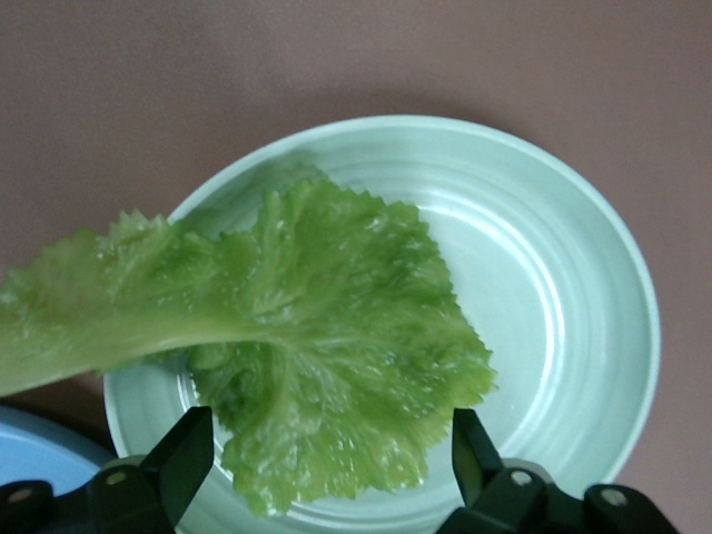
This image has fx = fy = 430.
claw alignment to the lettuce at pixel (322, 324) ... Left by 0.2 cm, then up by 4.6 cm
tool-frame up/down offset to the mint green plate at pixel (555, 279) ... Up by 5.9 cm
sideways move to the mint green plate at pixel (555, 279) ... Right by 8.5 cm
